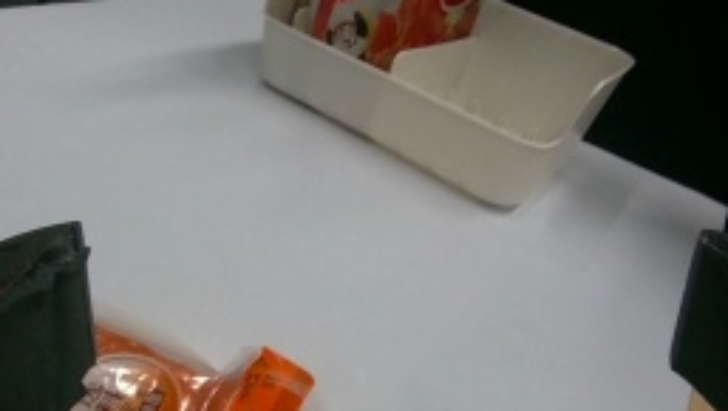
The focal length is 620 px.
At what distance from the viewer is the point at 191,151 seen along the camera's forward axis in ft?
1.132

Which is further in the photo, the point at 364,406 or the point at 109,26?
the point at 109,26

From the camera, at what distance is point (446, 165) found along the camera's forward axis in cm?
39.2

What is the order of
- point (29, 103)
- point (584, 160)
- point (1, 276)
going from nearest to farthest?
point (1, 276)
point (29, 103)
point (584, 160)

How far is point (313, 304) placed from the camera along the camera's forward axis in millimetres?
267

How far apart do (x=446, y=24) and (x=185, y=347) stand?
32.0 centimetres

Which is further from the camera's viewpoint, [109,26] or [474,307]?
[109,26]

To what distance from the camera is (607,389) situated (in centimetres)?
27.8

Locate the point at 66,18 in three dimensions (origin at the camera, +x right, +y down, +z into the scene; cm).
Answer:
(-22.4, -14.1, 45.4)

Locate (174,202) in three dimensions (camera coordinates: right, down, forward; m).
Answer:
(-0.094, -0.001, 0.299)

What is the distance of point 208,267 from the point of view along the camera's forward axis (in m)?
0.267

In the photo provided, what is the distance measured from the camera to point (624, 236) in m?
0.416

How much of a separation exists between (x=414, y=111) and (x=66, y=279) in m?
0.324

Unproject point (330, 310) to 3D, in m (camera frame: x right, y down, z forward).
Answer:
(-0.015, 0.046, 0.268)

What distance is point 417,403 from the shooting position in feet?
0.778

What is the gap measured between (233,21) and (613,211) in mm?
357

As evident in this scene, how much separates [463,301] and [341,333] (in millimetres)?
72

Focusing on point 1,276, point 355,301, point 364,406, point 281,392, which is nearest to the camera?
point 1,276

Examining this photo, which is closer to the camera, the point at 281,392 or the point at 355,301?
the point at 281,392

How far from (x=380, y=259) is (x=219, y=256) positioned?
0.270ft

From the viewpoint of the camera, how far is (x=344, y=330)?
0.259 meters

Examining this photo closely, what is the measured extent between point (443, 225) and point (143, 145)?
0.175 metres

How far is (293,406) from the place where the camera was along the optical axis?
19.0 cm
